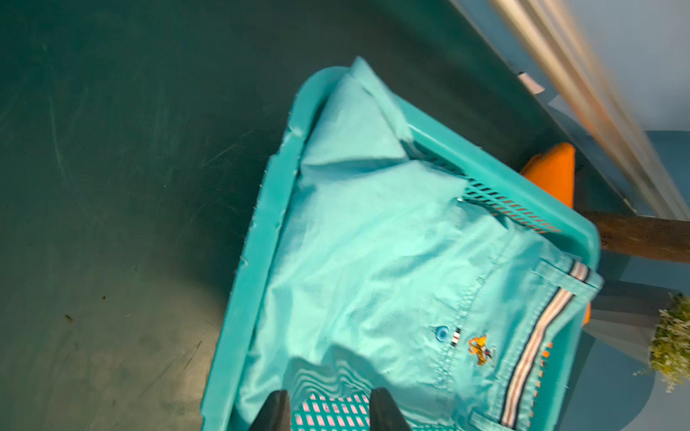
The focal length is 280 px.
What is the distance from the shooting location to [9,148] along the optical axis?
17.3 cm

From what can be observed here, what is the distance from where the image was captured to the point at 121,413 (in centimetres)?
23.4

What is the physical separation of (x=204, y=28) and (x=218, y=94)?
0.044 meters

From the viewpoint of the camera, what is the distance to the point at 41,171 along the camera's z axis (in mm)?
182

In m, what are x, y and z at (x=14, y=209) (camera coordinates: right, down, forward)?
(-0.221, -0.004, 0.179)

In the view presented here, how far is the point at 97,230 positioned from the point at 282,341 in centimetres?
15.8

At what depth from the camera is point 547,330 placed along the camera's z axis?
0.285 meters

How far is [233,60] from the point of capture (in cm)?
22.3

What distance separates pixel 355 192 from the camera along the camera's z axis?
0.578 feet

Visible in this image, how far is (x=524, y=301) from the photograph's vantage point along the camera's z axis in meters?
0.283

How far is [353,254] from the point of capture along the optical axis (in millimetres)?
199

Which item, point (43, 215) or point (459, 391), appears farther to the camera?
point (459, 391)

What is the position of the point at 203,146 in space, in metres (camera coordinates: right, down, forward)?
(-0.115, -0.053, 0.225)

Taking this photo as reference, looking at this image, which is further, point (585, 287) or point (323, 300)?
point (585, 287)

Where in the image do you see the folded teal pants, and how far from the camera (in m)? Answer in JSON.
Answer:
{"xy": [370, 265], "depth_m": 0.225}

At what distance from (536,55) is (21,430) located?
57.1 cm

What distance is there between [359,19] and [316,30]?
46 mm

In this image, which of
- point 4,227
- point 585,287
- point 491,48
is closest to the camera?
point 4,227
